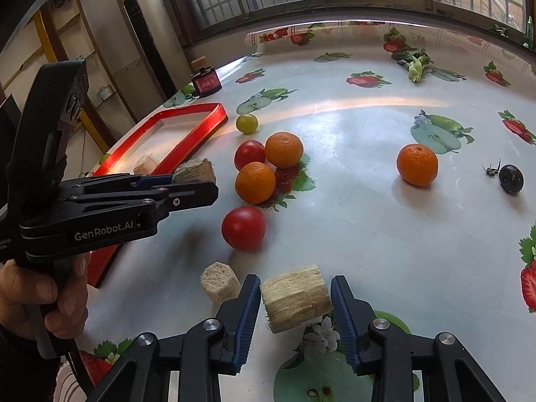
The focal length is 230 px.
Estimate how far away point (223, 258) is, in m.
0.17
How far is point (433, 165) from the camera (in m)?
0.15
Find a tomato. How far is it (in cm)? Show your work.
Pixel: (243, 223)
Edge pixels: (221, 228), (265, 228)
Size in the image = 265 - 221 = 44 px
Actual size ≈ 3.2 cm
Depth = focal length · actual size / size in the image = 230 · 3.2 / 44 = 16.7 cm
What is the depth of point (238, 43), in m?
1.33
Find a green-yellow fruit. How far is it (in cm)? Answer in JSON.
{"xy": [247, 123], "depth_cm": 25.7}
